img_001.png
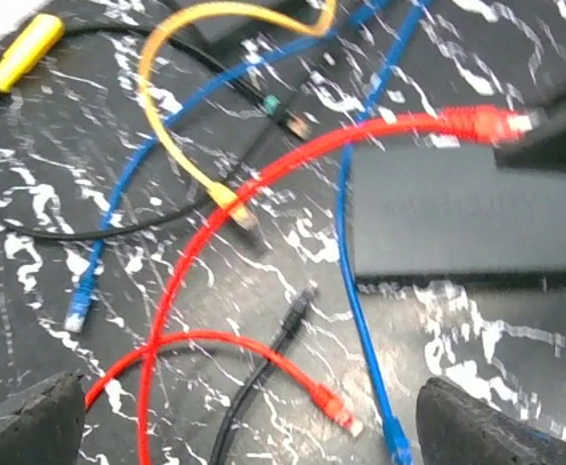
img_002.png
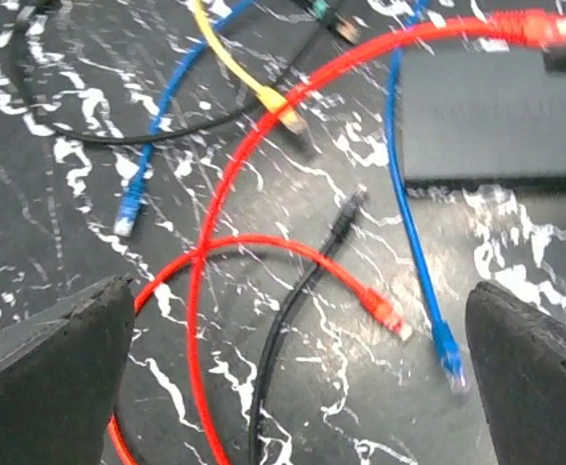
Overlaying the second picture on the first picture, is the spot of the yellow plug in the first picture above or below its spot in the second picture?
below
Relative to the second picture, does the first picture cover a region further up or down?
up
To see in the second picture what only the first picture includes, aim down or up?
up
